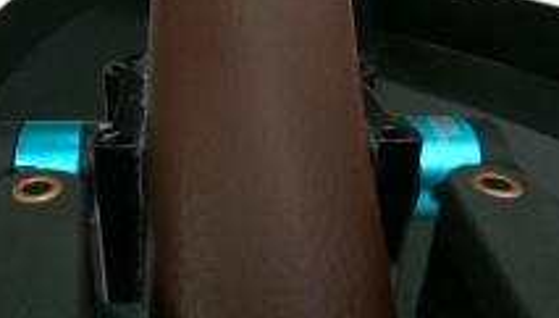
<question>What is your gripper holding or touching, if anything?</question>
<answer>A brown, leather-like object</answer>
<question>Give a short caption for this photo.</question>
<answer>A close-up from a gripper's camera shows a long, smooth item between two jaws, with a dark surface behind it.</answer>
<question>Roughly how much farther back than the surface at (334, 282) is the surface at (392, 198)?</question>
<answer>Approx. 2.1 centimeters.</answer>
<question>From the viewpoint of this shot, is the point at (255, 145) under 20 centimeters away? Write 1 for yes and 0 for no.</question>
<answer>1</answer>
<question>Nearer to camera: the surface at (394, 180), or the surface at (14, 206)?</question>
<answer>The surface at (14, 206).</answer>
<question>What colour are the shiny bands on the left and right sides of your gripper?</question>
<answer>The shiny bands are bright turquoise blue.</answer>
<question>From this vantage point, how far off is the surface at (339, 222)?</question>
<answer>Approx. 7.8 centimeters.</answer>
